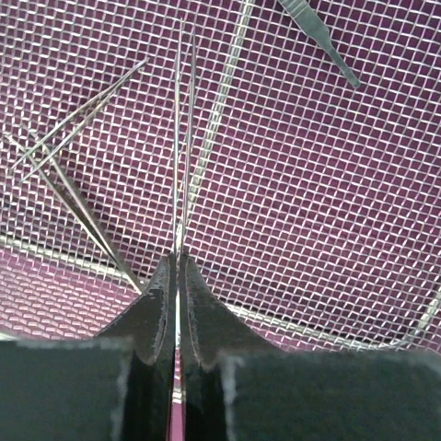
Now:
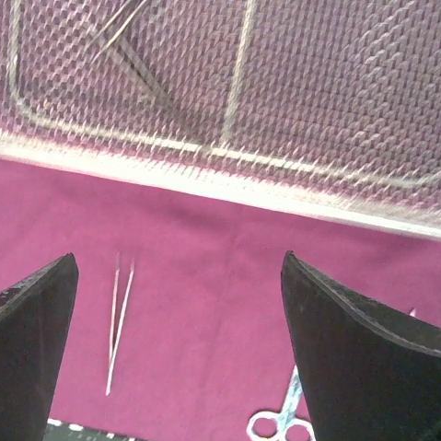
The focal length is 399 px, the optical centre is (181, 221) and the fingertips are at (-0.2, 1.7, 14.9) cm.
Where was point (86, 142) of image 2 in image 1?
[15, 256]
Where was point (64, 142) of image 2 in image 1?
out of view
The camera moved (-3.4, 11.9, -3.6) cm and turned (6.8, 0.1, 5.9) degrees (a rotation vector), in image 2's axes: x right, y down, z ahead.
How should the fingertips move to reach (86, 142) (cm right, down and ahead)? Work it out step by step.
Same point in image 1: (15, 256)
Lens distortion: small
With the camera's turn undone = (15, 256) rotated by (-6.8, -0.1, -5.9) degrees = (18, 322)
Shift in y = 322 - 142 = 180 px
Pixels from centre = 322 - 221 = 101 px
Depth = (focal length * move down - pixels from centre * move ahead) / shift = (399 * 11.9 - 101 * (-3.6)) / 180 = (4748.1 - (-363.6)) / 180 = 5111.7 / 180 = 28.4 cm
Right of the camera = (x - centre x) * depth / focal length = (86 - 181) * 28.4 / 399 = -6.8 cm
Down from the camera = (y - centre y) * depth / focal length = (142 - 221) * 28.4 / 399 = -5.6 cm
Offset = (right, down, depth) - fingertips = (-6.8, -5.6, 28.4) - (-0.2, 1.7, 14.9) = (-6.6, -7.3, 13.5) cm
Between the fingers? no
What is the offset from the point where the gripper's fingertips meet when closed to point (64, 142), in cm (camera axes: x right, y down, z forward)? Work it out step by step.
Same point in image 1: out of view, so can't triangulate
Depth ≈ 28.2 cm
Right of the camera = (x - centre x) * depth / focal length = (64 - 181) * 28.2 / 399 = -8.3 cm
Down from the camera = (y - centre y) * depth / focal length = (142 - 221) * 28.2 / 399 = -5.6 cm
Offset = (right, down, depth) - fingertips = (-8.3, -5.6, 28.2) - (-0.2, 1.7, 14.9) = (-8.1, -7.3, 13.3) cm
Between the fingers? no
